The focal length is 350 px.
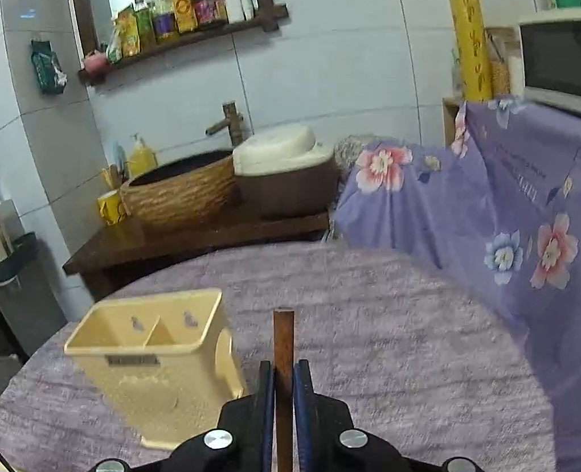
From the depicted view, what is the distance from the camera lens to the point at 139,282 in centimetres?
66.3

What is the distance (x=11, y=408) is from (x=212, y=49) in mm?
1161

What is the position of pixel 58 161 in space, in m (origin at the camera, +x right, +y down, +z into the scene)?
(-0.738, -0.264, 0.936)

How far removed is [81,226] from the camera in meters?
1.021

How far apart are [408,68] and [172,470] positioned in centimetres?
128.9

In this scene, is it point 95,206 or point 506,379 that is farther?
point 95,206

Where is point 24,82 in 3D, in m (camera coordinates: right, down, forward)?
(-0.792, -0.502, 0.760)

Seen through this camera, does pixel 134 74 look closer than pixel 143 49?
No

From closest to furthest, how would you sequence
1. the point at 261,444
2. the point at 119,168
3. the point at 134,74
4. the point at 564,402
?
the point at 261,444 < the point at 564,402 < the point at 134,74 < the point at 119,168

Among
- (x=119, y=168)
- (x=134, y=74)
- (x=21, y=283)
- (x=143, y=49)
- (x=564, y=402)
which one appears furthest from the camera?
(x=119, y=168)

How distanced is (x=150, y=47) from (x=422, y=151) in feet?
2.961

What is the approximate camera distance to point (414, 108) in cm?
114.5

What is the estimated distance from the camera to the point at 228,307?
52.7 cm

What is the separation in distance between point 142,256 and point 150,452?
645mm

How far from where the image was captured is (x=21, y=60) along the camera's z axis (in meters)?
0.733

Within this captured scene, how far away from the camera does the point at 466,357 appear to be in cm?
34.3

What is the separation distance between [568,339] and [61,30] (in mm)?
1710

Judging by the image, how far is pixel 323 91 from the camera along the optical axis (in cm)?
113.4

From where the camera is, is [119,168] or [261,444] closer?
[261,444]

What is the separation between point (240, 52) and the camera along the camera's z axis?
3.532 feet

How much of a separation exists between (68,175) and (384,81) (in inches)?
43.56

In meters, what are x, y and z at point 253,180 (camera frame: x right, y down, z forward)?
(-0.083, -0.125, 0.781)

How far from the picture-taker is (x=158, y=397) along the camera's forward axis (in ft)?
0.850
